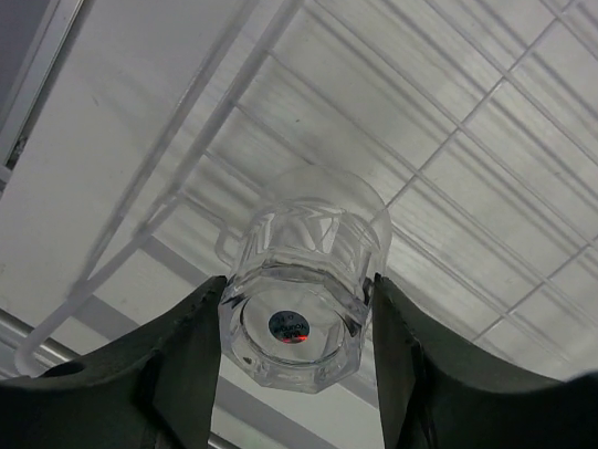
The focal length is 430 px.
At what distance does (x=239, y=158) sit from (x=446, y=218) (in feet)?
0.388

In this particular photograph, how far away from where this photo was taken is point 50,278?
0.283 metres

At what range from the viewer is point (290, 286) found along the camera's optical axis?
0.127m

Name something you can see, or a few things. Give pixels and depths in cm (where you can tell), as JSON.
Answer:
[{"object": "clear glass cup", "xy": [305, 282]}, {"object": "dish rack", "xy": [491, 84], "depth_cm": 20.6}]

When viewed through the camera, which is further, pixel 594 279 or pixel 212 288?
pixel 594 279

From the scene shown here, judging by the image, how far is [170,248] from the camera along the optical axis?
0.263m

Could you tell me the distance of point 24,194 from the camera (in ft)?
0.851

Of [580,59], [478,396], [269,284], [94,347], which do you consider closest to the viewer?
[478,396]

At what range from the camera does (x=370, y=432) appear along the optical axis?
0.311m

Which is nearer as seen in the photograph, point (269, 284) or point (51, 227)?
point (269, 284)

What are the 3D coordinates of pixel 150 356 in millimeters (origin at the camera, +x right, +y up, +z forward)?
(-27, -25, 81)

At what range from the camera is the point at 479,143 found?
0.714ft

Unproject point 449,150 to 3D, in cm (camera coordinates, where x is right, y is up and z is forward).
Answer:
(7.8, 3.8, 22.1)

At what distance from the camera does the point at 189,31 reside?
0.212 metres

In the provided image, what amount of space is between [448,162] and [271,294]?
0.454ft

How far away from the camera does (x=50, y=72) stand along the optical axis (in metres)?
0.244

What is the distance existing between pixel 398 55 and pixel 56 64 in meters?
0.183

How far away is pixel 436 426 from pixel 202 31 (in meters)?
0.202
